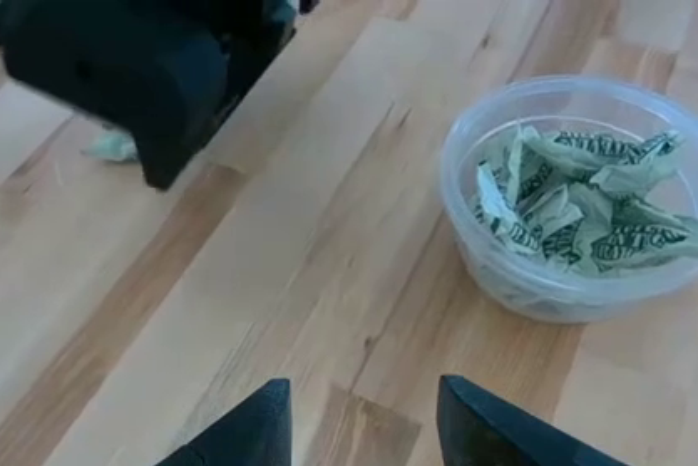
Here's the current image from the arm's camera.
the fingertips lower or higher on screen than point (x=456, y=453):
higher
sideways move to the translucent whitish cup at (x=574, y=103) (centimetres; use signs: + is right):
9.7
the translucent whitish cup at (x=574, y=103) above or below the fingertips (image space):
above
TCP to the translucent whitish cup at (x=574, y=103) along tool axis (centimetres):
14.8
